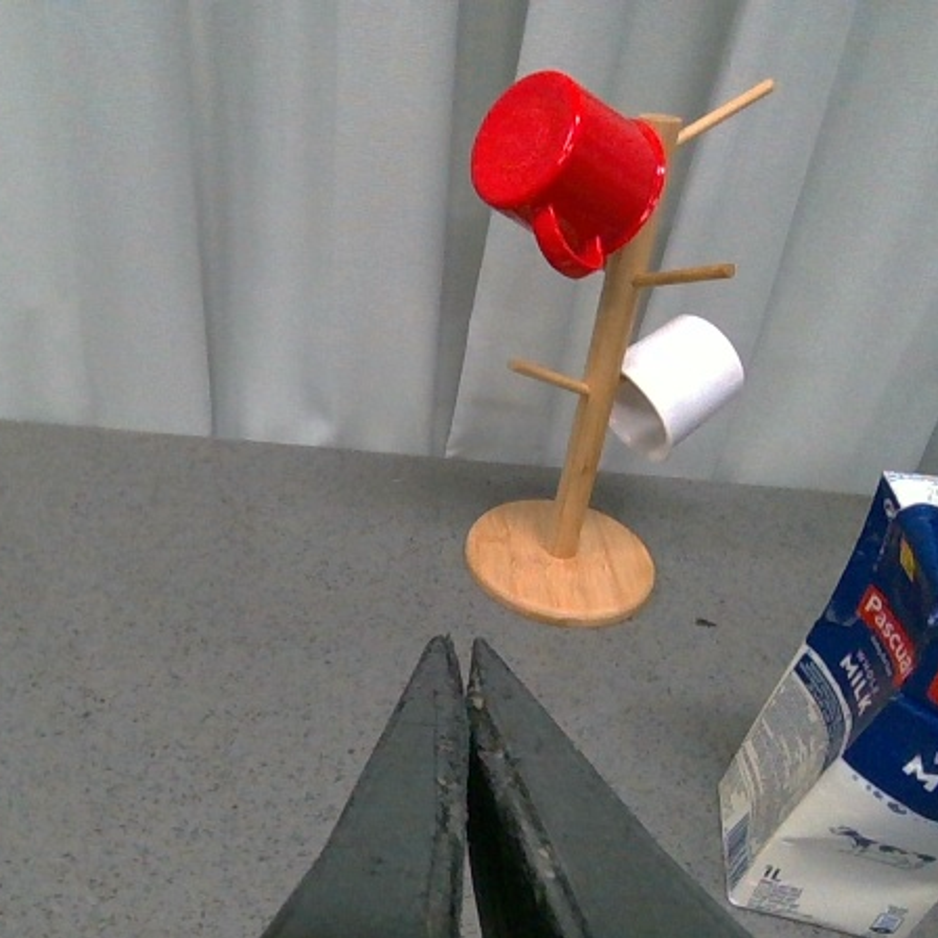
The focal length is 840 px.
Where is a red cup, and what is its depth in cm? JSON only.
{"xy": [572, 168], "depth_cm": 37.8}
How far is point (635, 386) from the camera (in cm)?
52.2
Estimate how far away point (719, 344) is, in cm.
50.3
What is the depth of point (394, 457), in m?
0.70
